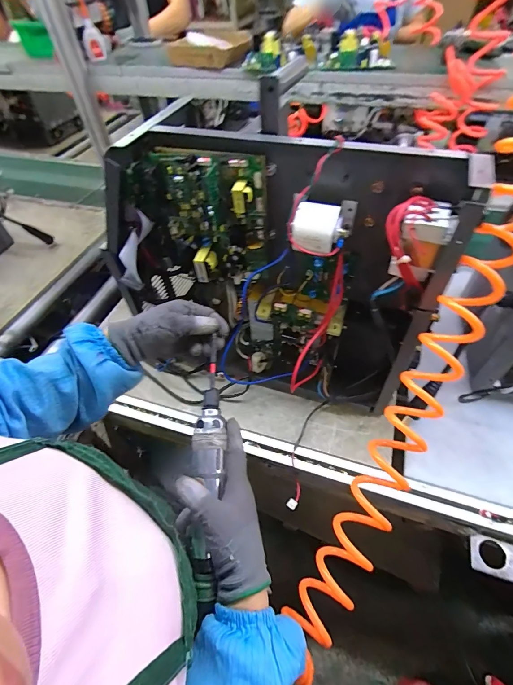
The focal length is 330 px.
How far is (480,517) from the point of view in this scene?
1.712 feet

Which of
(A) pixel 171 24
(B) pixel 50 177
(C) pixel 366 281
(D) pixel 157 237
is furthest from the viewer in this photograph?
(A) pixel 171 24

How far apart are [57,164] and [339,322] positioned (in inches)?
56.77

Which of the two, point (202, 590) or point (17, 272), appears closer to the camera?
point (202, 590)

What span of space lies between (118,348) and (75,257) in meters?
0.737

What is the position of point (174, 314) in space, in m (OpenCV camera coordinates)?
(-0.105, -0.035, 0.423)

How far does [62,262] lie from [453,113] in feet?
3.486

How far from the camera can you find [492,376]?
24.28 inches

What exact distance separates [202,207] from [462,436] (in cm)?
60.4

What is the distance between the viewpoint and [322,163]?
0.404 metres

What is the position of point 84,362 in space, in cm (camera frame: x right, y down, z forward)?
(-19.9, 2.2, 38.1)

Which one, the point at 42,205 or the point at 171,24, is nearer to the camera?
the point at 42,205

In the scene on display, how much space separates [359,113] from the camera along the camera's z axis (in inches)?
51.34

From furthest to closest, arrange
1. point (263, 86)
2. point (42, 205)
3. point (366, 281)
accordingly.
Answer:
point (42, 205), point (366, 281), point (263, 86)

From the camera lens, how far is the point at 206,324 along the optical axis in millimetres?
437

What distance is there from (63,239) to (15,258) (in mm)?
152

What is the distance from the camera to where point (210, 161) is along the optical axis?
1.478ft

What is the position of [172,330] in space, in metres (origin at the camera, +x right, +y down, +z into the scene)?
(-0.106, -0.016, 0.418)

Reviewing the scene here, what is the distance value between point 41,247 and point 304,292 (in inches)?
34.83

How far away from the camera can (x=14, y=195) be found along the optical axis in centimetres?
119.8

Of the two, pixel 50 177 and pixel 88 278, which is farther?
pixel 50 177

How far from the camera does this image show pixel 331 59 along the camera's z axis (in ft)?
2.375

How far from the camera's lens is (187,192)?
1.610 ft
